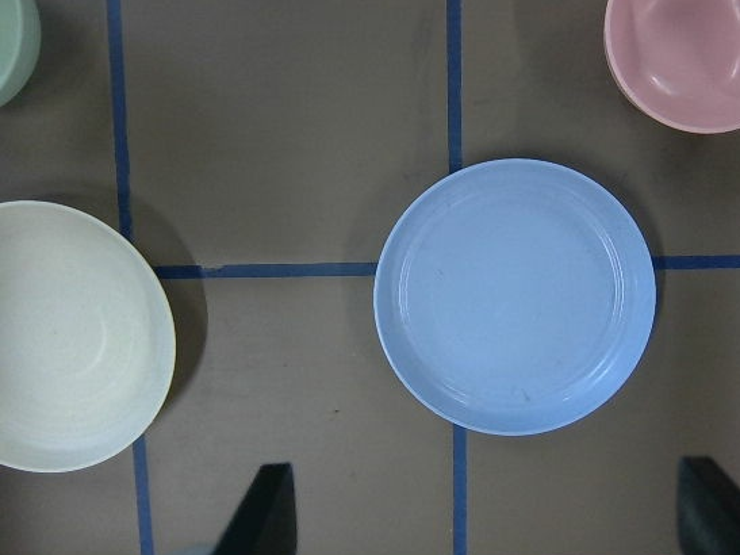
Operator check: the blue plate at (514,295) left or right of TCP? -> right
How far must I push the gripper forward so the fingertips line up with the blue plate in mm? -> 311
